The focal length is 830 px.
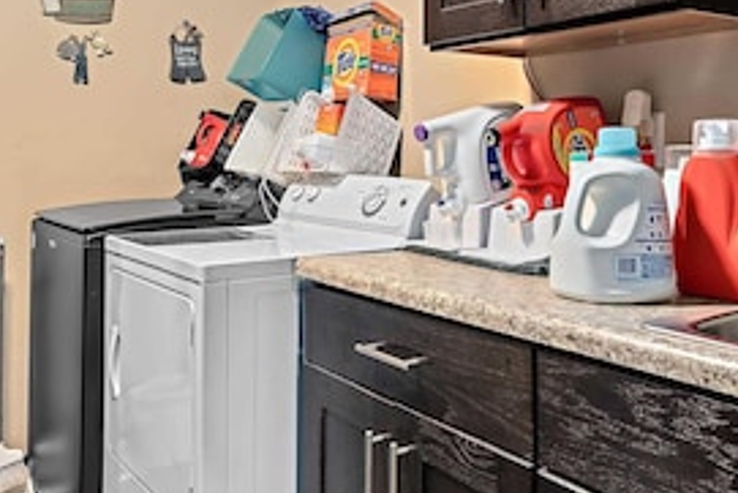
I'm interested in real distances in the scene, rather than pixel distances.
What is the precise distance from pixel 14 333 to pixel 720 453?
2.54m

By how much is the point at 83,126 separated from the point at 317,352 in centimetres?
167

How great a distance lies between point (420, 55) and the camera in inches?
97.1

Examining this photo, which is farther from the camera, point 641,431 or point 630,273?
point 630,273

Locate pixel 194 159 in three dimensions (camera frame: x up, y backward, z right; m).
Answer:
(0.30, -2.79, -0.58)

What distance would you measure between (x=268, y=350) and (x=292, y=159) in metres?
0.78

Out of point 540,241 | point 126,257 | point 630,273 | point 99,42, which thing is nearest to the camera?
point 630,273

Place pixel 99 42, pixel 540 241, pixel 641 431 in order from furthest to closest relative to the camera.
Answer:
pixel 99 42
pixel 540 241
pixel 641 431

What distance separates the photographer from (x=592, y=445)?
1117mm

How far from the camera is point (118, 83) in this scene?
3.02m

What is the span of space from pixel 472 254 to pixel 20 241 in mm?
1860

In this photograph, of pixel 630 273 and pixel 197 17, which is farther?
pixel 197 17

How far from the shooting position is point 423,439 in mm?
1428

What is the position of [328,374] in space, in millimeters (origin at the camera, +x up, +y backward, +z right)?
(-249, -1700, -80)

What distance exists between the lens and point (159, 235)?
2.24m

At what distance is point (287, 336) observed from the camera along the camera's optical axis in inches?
70.8

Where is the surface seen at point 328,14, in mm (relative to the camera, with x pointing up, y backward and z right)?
(764, -2670, -134)

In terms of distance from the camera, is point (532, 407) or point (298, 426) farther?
point (298, 426)

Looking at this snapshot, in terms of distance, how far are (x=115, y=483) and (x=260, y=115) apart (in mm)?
1177

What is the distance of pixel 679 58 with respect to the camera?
1704 millimetres

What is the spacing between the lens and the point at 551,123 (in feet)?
5.59

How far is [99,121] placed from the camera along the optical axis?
3.00 m

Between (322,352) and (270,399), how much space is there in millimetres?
171
